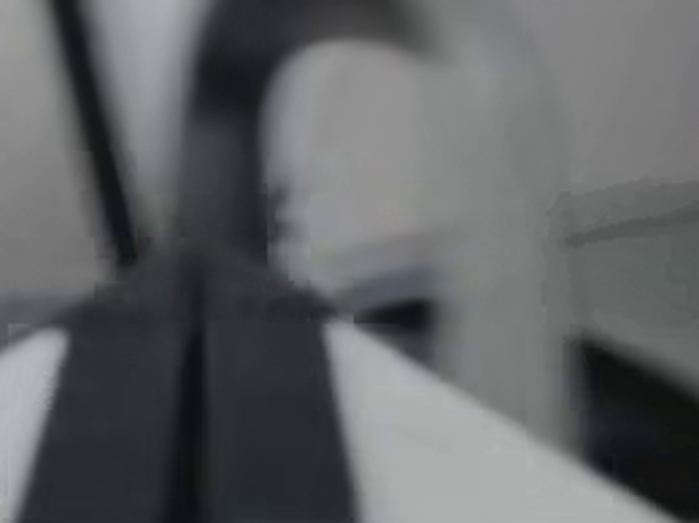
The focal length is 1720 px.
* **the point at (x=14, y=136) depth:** 90cm
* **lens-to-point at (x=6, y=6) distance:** 88cm
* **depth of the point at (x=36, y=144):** 90cm
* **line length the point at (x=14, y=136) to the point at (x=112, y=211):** 9cm
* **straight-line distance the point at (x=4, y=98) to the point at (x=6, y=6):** 5cm
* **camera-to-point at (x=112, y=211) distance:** 85cm
